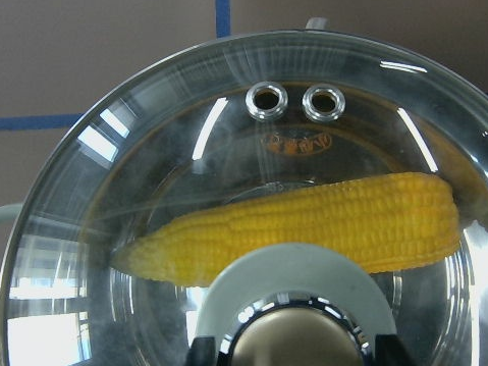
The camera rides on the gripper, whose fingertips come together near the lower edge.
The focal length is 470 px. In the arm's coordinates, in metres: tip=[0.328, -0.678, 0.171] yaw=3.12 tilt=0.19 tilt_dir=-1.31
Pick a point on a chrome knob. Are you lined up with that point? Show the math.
Chrome knob: at (295, 365)
Going straight down, the gripper lands at: (294, 360)
Offset right in the image ≈ 0.000 m
Offset up in the image ≈ 0.005 m
Image right, in the arm's axes = (cos(yaw), sin(yaw)) = (cos(3.12), sin(3.12)) = (-1.000, 0.022)
Image up, in the arm's axes = (-sin(yaw), cos(yaw)) = (-0.022, -1.000)
Move = offset right × image right + offset up × image up = 0.000 × (-1.000, 0.022) + 0.005 × (-0.022, -1.000) = (0.000, -0.005) m
Target = tip + move = (0.328, -0.678) + (0.000, -0.005) = (0.328, -0.683) m
Distance to move = √(0.000² + (-0.005)²) = 0.005 m
Lined up (within 0.02 m)? 0.005 < 0.02, so yes
